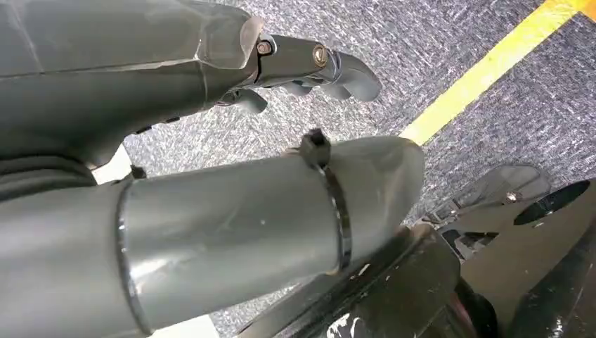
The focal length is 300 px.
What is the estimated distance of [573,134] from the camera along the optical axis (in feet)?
1.446

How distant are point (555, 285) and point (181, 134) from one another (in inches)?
37.55

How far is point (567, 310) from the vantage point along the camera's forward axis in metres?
0.093

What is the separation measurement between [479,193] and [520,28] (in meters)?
0.264

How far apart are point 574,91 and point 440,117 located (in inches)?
7.19

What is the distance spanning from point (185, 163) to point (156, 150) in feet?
0.515

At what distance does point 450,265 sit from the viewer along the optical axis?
97mm

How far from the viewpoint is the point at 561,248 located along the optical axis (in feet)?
0.394

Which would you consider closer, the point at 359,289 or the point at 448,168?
the point at 359,289

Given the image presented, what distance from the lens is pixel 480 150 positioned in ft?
1.659

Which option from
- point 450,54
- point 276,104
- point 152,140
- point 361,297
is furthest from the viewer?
point 152,140

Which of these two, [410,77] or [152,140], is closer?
[410,77]

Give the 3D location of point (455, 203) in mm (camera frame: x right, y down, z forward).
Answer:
(270, 58, 531)

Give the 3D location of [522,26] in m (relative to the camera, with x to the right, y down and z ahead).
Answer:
(0.336, -0.221, 0.456)

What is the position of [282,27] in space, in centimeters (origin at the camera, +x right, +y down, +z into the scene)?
(-4.7, -32.6, 68.5)

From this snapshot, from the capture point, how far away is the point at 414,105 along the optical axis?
55.2 centimetres

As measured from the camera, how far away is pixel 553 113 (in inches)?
17.71

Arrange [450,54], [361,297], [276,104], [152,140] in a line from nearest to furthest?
[361,297] → [450,54] → [276,104] → [152,140]

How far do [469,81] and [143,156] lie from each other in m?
1.012

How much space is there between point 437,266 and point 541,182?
49.4 cm

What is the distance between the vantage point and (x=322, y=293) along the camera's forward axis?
3.37 inches

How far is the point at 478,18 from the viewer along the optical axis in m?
0.483
